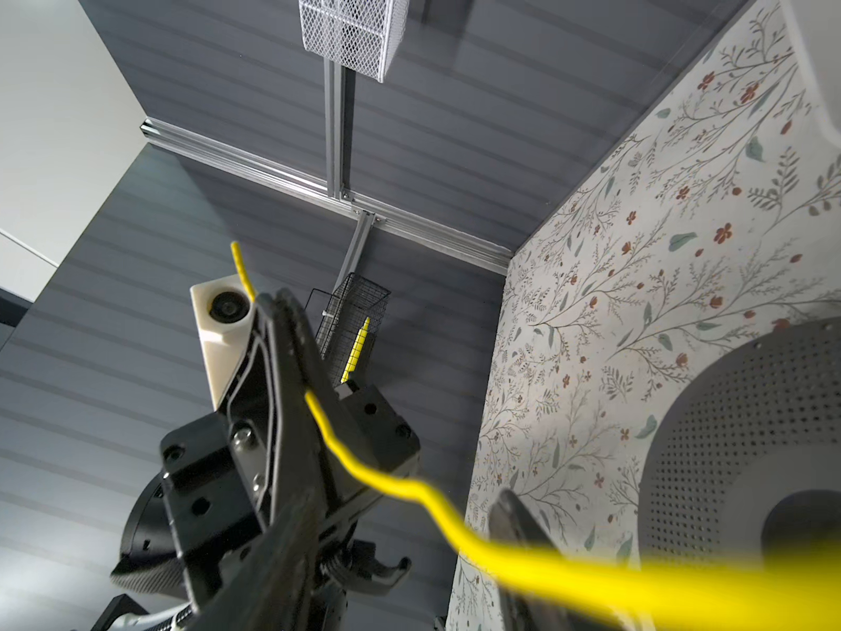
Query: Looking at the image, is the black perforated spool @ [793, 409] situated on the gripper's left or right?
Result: right
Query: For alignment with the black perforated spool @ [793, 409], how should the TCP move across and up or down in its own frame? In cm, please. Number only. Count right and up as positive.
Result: (18.7, -2.9)
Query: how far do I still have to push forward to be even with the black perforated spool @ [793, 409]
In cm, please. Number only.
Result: 6.6
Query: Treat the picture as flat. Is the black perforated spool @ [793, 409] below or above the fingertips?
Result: above
